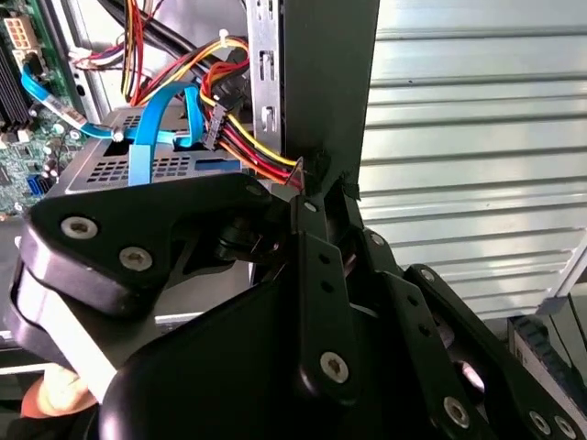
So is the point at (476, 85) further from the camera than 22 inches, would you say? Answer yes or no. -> no
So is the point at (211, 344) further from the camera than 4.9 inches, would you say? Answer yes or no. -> no
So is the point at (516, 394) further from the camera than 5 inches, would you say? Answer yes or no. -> no
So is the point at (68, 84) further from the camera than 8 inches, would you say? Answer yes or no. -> yes
